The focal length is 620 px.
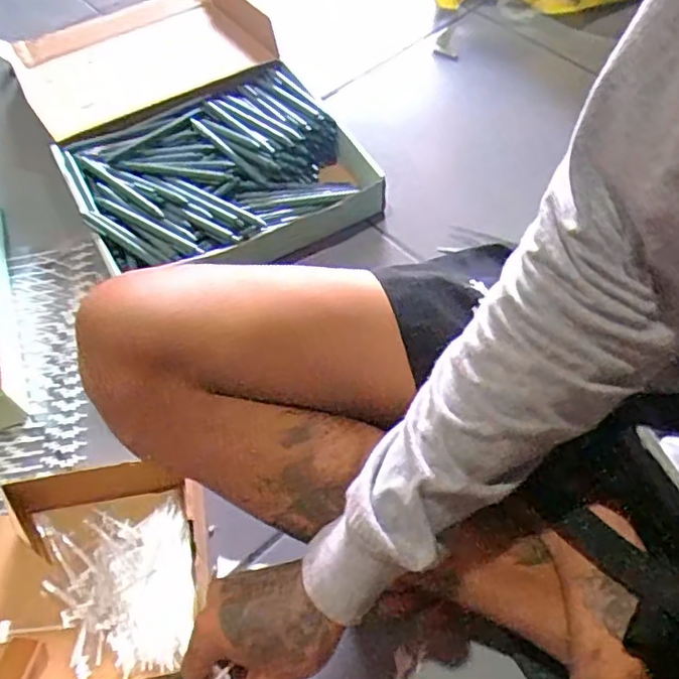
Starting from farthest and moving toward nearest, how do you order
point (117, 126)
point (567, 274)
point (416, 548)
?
point (117, 126) > point (416, 548) > point (567, 274)

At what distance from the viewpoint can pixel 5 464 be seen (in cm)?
56.2

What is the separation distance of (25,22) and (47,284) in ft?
1.735

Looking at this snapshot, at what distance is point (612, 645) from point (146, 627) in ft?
1.095

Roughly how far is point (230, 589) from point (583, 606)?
8.81 inches

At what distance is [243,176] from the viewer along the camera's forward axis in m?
0.693

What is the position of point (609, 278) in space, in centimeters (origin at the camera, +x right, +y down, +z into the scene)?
(13.5, -3.1, 31.3)

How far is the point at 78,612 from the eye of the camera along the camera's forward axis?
1.619 ft

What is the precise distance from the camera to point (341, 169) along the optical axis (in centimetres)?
72.6

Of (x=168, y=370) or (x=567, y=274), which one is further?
(x=168, y=370)

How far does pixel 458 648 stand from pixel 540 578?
112mm

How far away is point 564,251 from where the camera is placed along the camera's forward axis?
1.045ft

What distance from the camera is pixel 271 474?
408mm

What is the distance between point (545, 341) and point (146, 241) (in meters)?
0.455

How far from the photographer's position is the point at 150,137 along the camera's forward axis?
713 mm

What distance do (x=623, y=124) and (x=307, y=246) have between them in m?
0.417

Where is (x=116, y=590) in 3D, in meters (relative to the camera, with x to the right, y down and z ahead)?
(-0.178, 0.201, 0.500)

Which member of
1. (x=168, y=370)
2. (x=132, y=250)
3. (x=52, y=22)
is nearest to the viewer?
(x=168, y=370)

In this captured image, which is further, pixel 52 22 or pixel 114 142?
pixel 52 22

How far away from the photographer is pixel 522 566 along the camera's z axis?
16.28 inches

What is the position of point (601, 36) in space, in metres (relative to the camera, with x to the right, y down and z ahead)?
(0.354, -0.408, 0.842)

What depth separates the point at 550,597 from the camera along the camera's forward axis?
1.312ft
